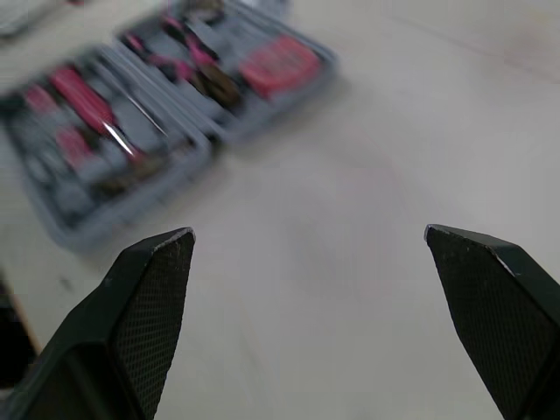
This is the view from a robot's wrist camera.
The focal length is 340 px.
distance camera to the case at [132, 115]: 27.4 cm
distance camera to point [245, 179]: 24.7 cm
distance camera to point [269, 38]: 31.2 cm
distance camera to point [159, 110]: 27.1 cm
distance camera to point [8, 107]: 30.4 cm
